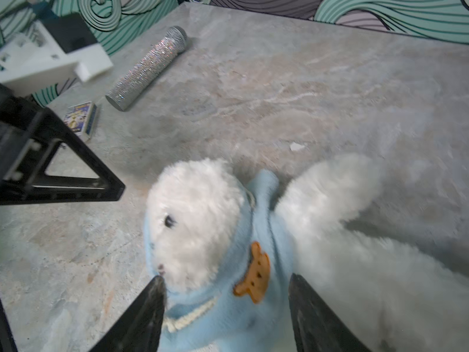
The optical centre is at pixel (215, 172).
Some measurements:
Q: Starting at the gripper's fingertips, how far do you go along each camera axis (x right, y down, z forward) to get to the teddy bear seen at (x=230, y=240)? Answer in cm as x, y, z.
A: (0.5, -0.3, 5.7)
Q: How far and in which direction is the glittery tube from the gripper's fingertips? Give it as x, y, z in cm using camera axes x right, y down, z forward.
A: (-19.1, -21.5, 30.4)
